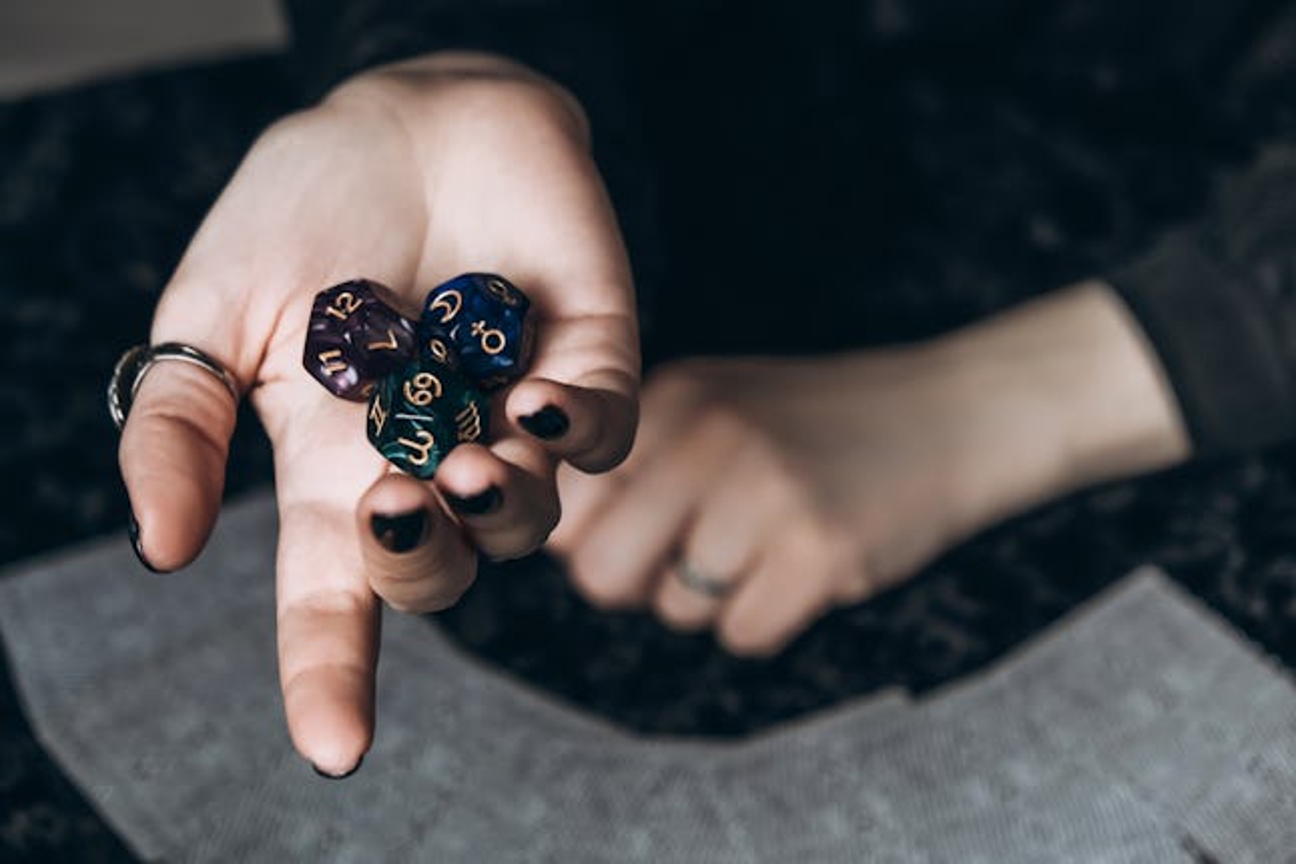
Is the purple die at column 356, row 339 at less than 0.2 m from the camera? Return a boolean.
False
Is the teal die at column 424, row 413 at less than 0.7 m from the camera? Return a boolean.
True
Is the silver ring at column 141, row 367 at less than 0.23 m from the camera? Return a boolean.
False
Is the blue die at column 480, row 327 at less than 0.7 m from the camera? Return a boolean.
True
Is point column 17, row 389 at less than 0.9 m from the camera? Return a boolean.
True
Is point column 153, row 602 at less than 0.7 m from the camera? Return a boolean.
True
